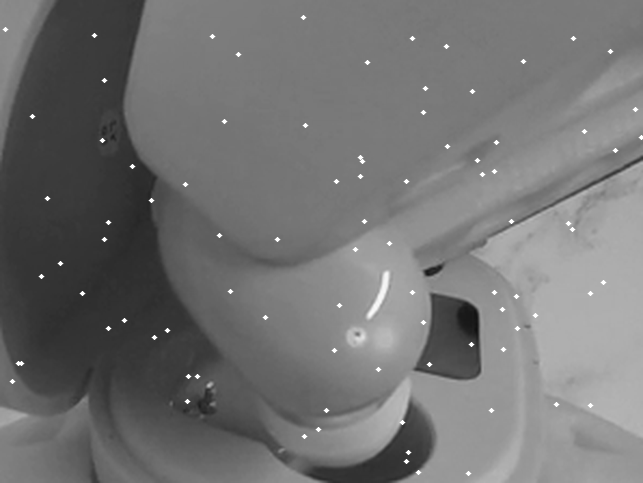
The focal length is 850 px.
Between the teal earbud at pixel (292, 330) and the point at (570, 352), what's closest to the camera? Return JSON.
{"estimate": "teal earbud at pixel (292, 330)"}
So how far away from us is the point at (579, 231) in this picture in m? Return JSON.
{"estimate_m": 0.569}
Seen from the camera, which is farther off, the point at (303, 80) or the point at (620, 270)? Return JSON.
{"estimate": "point at (620, 270)"}
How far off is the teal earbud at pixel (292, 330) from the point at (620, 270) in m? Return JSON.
{"estimate_m": 0.522}
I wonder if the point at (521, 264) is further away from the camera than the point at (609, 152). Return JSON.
{"estimate": true}
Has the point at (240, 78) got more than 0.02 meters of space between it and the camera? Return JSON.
{"estimate": true}
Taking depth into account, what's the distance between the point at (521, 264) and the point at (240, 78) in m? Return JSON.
{"estimate_m": 0.511}
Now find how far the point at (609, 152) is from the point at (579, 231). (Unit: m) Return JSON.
{"estimate_m": 0.512}
